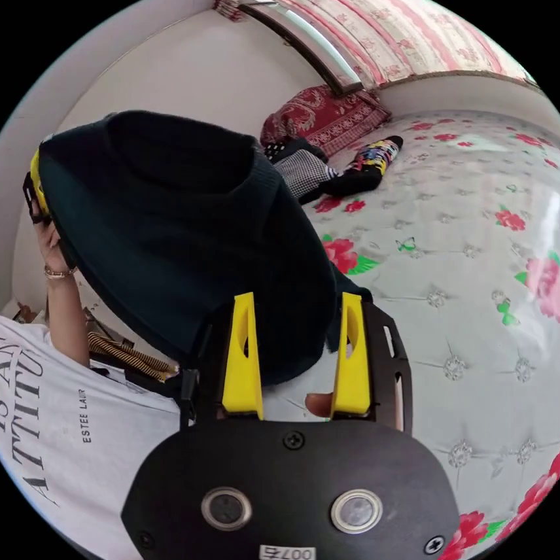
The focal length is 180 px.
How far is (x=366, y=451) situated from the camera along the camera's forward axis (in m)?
0.034

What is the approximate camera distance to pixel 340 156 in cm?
106.1

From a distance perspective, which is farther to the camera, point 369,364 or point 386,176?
point 386,176

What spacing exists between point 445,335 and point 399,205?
0.376m

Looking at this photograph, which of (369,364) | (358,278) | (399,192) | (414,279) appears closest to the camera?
(369,364)

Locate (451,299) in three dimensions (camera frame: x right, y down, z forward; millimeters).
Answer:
(263, 23, 207)

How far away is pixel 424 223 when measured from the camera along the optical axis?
0.327 m

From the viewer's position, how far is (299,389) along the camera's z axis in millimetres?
268

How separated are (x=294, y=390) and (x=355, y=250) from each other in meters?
0.328

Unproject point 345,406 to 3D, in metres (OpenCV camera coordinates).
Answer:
(0.023, 0.044, 0.052)

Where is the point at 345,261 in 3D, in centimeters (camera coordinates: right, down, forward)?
(15.2, -4.5, 40.8)

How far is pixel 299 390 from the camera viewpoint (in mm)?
266

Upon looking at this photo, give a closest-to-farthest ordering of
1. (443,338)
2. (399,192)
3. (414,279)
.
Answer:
(443,338), (414,279), (399,192)

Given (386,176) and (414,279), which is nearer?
(414,279)

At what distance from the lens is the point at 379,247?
0.370 meters

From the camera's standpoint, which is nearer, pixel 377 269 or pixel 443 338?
pixel 443 338

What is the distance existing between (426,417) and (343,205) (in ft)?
2.055

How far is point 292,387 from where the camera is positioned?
0.912ft

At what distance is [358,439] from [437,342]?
0.818 feet

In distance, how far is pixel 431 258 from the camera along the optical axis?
0.271 m

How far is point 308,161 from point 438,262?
2.362 ft

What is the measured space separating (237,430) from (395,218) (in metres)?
0.505

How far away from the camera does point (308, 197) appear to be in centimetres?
78.1
